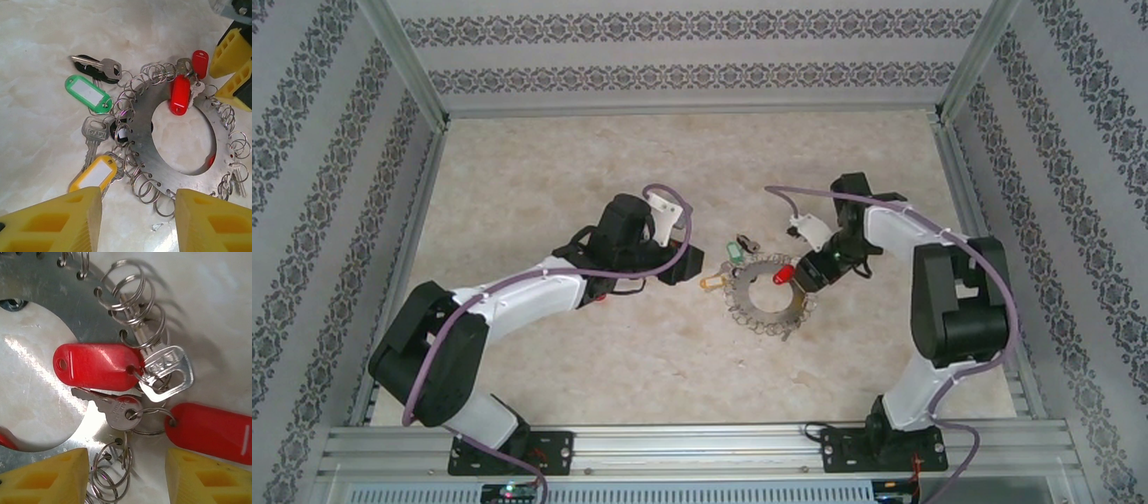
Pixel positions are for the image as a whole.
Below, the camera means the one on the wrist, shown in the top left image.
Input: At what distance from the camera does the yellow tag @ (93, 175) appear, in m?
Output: 0.203 m.
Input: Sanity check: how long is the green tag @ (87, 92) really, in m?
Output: Around 0.050 m long.
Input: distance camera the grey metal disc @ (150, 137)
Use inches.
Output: The grey metal disc @ (150, 137) sits about 9.6 in away.
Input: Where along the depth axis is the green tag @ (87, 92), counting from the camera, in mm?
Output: Depth: 230 mm.
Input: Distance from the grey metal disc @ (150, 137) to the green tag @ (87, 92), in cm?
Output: Close to 7.6 cm.
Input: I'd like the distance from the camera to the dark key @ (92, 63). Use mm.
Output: About 244 mm from the camera.
